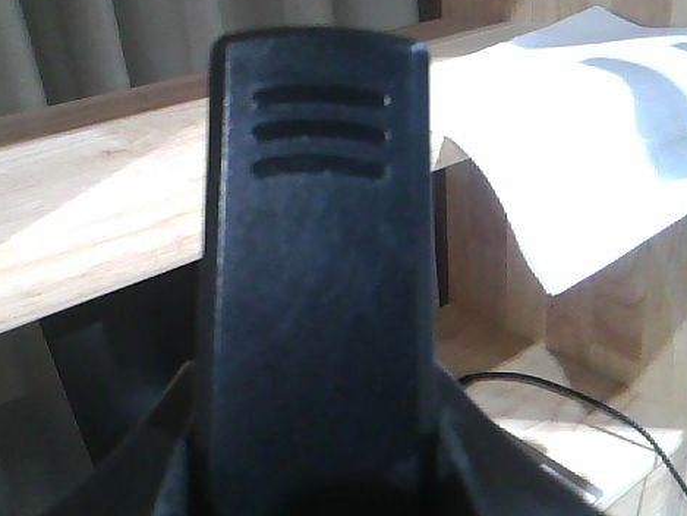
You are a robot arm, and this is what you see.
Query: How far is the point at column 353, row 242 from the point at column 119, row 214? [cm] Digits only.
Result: 23.3
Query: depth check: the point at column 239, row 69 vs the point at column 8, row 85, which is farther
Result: point at column 8, row 85
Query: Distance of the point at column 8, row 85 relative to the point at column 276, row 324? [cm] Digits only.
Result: 56.9
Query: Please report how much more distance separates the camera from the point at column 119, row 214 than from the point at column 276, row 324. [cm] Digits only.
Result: 21.4
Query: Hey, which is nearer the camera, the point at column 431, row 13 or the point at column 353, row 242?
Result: point at column 353, row 242
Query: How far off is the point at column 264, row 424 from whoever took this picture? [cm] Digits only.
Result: 8.6
